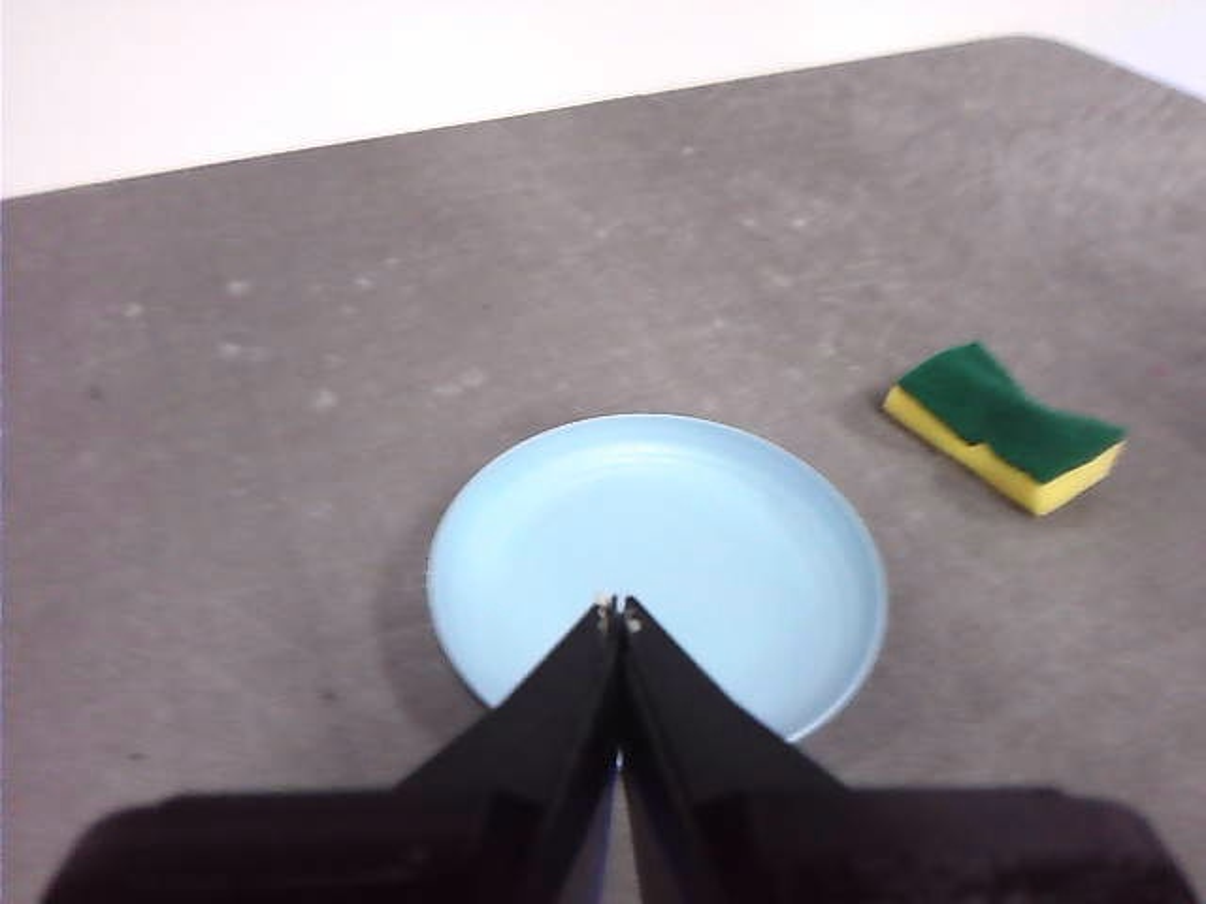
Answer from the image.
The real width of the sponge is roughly 0.05 metres.
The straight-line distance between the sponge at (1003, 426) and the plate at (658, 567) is 0.20 metres.
